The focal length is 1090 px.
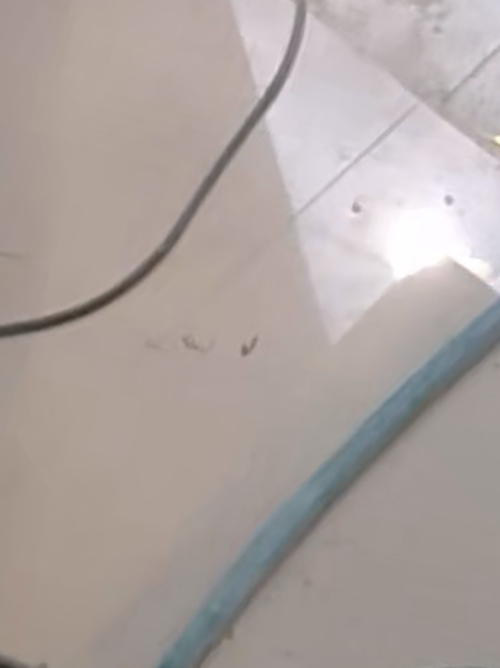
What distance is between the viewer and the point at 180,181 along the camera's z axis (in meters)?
0.775

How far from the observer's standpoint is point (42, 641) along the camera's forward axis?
0.689 metres

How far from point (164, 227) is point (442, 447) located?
0.800 ft

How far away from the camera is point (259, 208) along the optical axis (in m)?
0.756

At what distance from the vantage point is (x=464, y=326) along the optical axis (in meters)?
0.698

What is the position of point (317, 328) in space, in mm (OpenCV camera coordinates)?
(45, -4, 718)

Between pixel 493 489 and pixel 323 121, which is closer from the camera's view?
pixel 493 489

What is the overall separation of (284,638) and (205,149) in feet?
1.098

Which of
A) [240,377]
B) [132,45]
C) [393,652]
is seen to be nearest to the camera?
[393,652]

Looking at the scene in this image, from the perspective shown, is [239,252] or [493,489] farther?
[239,252]

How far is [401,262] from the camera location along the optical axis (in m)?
0.729

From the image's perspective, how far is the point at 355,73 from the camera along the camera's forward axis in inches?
31.09

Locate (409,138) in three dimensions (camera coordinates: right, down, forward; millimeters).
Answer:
(113, -138, 761)

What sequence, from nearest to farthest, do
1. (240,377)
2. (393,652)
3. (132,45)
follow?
(393,652), (240,377), (132,45)

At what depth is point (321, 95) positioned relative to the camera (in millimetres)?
780

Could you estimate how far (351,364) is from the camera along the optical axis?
0.706m

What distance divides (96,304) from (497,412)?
0.274 m

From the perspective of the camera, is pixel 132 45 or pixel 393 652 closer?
pixel 393 652

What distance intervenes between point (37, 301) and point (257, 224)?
0.156m

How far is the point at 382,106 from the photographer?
772 mm

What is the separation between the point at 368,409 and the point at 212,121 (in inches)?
9.58

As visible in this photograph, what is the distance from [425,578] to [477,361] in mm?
135

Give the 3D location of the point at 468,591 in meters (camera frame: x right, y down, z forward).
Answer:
(0.130, 0.151, 0.655)
